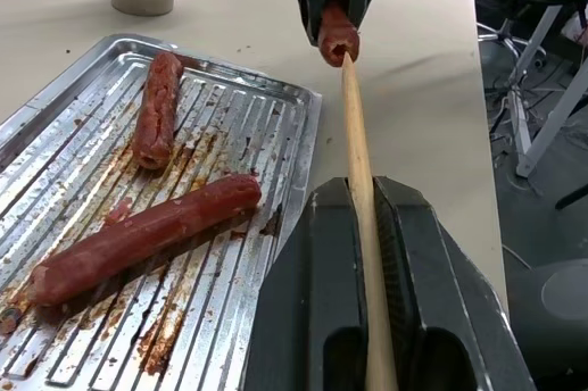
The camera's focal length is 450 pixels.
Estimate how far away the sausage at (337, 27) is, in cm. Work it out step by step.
True span ≈ 1.4 cm
Opposite edges: (319, 35), (350, 22)
Span in pixels = √((350 − 319)² + (35 − 22)²) = 34 px
Depth = focal length × true span ÷ span in pixels = 450 × 1.4 ÷ 34 = 18.5 cm
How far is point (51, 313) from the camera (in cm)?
15.3
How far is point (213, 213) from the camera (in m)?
0.188
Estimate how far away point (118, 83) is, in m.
0.263
